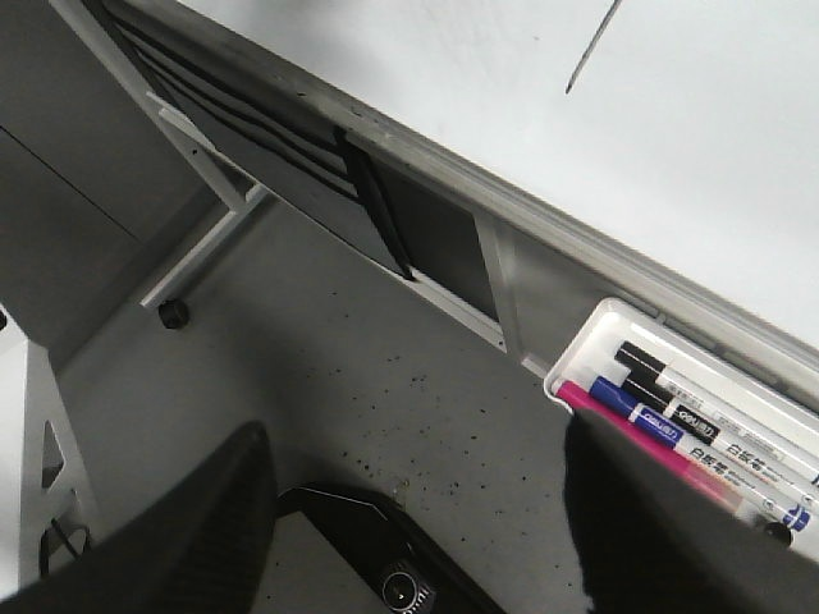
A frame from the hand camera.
You're trying to reach the marker at pixel <730, 418>. Move left or right?
Right.

In gripper-forward terms, how far away is the marker at pixel <730, 418> from the tips? I need it in metres.
0.248 m.

